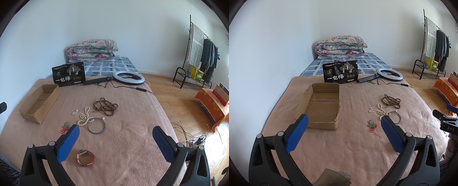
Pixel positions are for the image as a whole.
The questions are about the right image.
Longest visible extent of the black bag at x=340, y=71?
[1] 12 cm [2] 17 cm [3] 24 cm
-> [3] 24 cm
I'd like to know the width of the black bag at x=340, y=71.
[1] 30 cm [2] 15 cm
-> [2] 15 cm
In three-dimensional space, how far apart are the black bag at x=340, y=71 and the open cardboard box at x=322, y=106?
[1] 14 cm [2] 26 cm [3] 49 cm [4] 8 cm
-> [2] 26 cm
